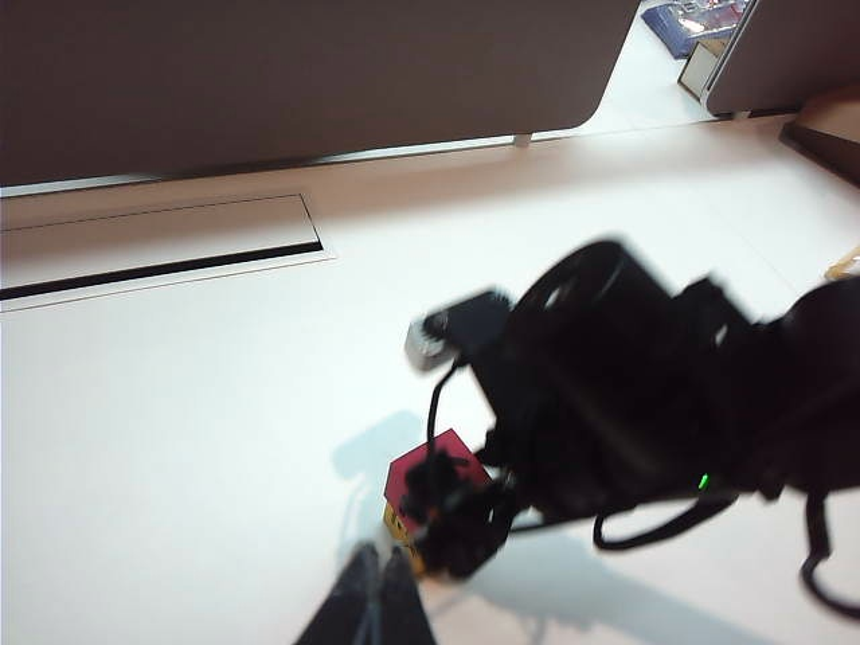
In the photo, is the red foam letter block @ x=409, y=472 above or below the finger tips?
above
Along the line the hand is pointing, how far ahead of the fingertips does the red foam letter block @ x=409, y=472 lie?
approx. 22.0cm
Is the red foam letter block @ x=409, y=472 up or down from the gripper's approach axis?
down
